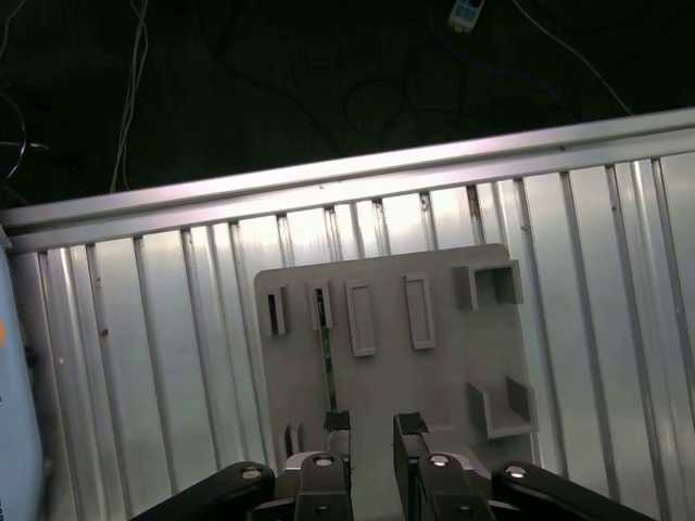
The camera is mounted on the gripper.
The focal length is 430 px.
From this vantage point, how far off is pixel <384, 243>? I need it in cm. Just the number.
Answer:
35.6
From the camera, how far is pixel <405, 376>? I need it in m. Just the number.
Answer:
0.345
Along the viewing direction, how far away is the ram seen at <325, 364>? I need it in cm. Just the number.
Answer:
34.3
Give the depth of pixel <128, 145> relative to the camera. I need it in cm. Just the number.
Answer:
118.4
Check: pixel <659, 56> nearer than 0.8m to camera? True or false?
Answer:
False.
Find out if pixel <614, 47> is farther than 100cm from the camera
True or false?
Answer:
True.
